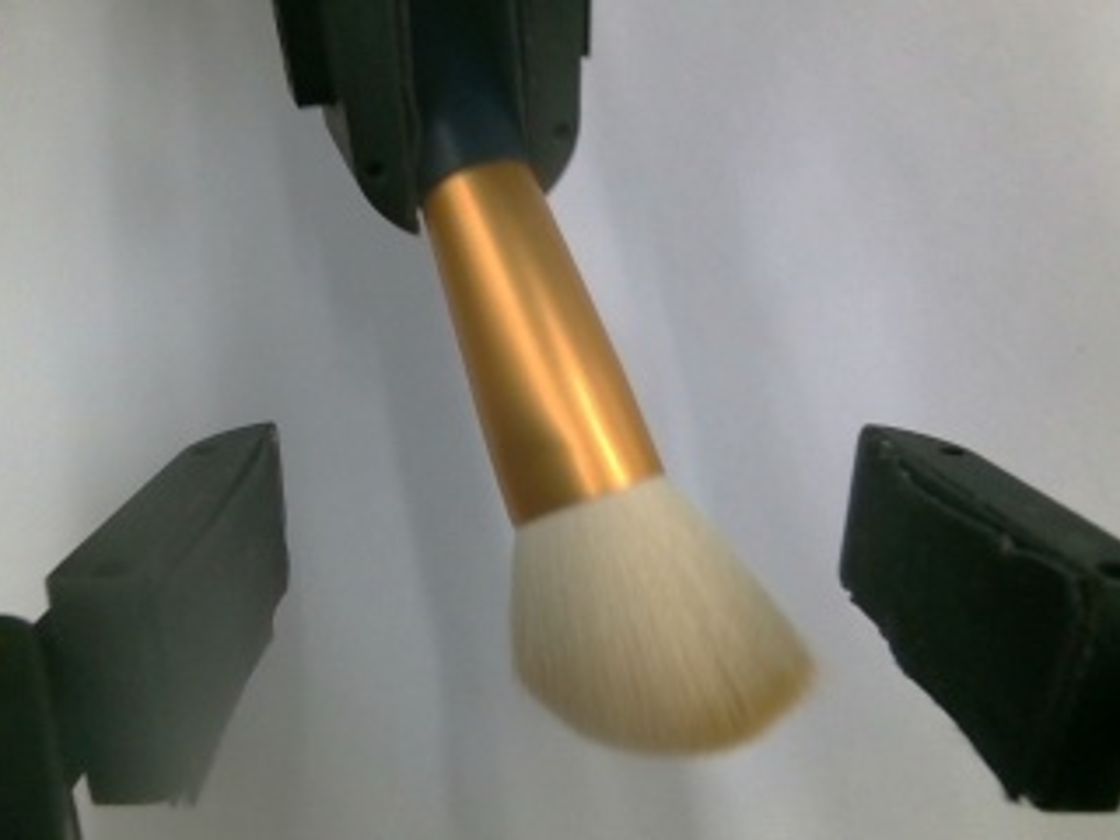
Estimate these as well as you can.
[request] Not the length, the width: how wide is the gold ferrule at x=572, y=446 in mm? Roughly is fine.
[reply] 19 millimeters
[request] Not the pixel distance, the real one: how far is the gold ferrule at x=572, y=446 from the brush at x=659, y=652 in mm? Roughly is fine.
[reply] 27 millimeters
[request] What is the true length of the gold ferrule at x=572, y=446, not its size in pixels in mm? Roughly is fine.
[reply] 47 millimeters
